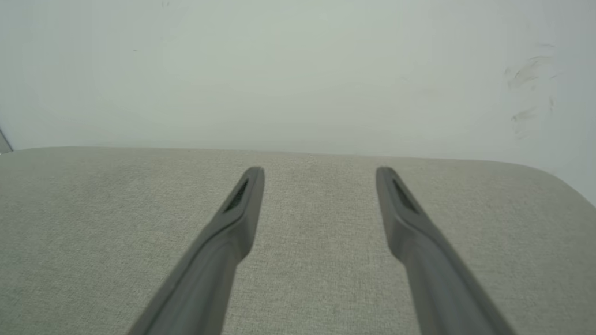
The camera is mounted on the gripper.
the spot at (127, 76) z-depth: 687 millimeters
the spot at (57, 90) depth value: 743 millimeters
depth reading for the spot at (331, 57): 581 millimeters
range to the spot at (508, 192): 376 millimeters
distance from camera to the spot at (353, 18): 536 millimeters
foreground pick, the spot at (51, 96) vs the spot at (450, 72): The spot at (450, 72)
